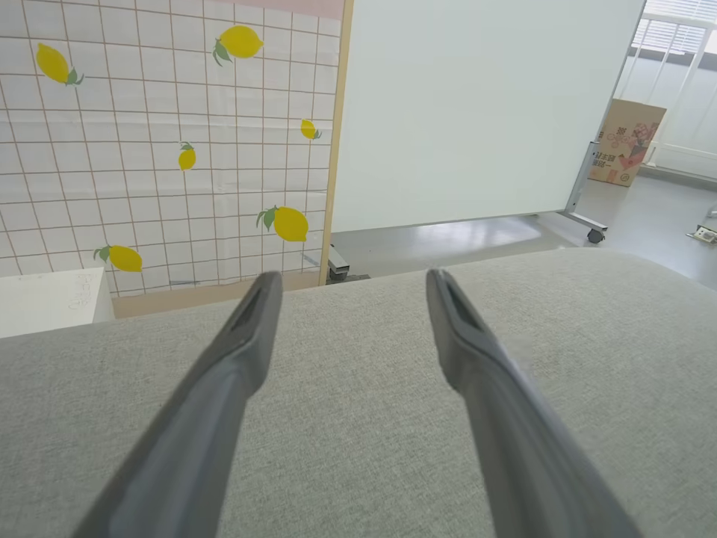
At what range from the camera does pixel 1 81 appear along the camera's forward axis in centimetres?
47.1

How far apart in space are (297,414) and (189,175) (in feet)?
1.94

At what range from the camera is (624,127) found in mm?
2226

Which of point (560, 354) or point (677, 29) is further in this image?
point (677, 29)

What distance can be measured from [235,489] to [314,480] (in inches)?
1.46

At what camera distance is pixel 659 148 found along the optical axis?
2.58 meters

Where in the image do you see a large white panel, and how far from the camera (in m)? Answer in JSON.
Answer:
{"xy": [474, 113], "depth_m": 1.091}

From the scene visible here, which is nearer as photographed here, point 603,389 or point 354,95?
point 603,389

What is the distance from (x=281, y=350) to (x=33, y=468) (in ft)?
0.47

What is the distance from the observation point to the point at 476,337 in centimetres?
8.0

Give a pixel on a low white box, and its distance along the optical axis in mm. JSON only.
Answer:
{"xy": [19, 306], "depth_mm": 554}

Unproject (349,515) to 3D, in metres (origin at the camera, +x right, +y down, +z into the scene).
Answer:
(-0.004, 0.111, 0.165)

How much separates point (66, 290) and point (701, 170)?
11.466 feet

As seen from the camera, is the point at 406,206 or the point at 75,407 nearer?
the point at 75,407

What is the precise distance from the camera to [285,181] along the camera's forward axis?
2.460ft

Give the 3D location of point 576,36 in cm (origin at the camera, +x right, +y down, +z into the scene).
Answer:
(68.4, -72.6, 111.7)

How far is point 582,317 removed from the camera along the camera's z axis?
34.2cm

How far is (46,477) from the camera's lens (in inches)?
6.23

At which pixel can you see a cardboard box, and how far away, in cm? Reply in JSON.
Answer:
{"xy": [624, 142], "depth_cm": 226.2}

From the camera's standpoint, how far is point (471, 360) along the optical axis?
77 millimetres
